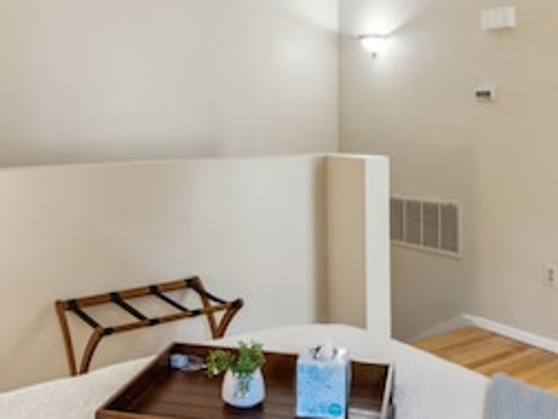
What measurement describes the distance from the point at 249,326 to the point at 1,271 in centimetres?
133

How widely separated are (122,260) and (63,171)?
1.71 ft

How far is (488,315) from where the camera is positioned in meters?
3.98

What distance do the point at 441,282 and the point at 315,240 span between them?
1.07m

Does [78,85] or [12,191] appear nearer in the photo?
[12,191]

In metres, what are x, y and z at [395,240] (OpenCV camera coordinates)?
(0.83, 0.20, 4.57)

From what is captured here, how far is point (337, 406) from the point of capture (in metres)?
1.53

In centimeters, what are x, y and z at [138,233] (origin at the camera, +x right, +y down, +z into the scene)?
(-69, 10, 312)

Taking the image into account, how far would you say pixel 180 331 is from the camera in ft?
10.9

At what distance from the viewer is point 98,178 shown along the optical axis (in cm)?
298

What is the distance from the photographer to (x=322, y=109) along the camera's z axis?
4829 millimetres

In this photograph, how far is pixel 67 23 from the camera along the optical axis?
3.54m

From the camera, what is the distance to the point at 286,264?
11.8 feet

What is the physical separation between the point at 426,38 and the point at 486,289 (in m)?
1.65

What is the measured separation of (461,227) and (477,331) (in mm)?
633

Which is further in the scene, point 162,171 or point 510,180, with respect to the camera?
point 510,180

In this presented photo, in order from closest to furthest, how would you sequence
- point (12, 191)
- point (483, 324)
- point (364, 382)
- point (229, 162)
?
point (364, 382)
point (12, 191)
point (229, 162)
point (483, 324)

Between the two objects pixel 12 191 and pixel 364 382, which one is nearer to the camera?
pixel 364 382

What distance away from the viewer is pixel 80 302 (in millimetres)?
2960

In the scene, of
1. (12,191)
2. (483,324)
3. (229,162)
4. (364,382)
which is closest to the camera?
(364,382)

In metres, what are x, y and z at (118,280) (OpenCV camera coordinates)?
(-0.78, 0.32, 3.09)

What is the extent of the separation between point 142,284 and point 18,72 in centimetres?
141

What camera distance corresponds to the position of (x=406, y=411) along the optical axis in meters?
1.63
